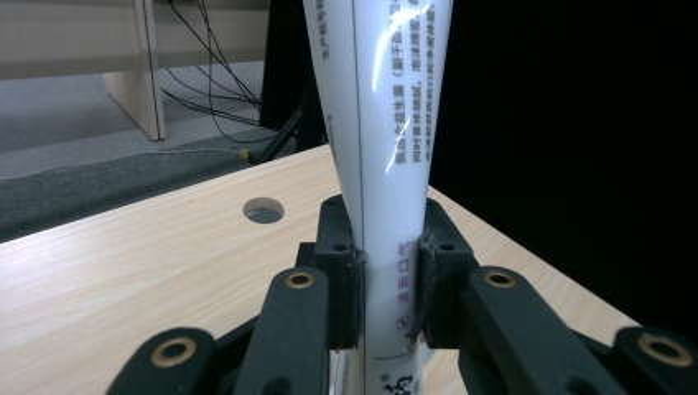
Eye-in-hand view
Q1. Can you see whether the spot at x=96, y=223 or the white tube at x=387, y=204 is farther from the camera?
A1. The spot at x=96, y=223.

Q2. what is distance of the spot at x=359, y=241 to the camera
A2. 79 millimeters.

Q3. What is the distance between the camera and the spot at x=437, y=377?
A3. 312 millimeters.

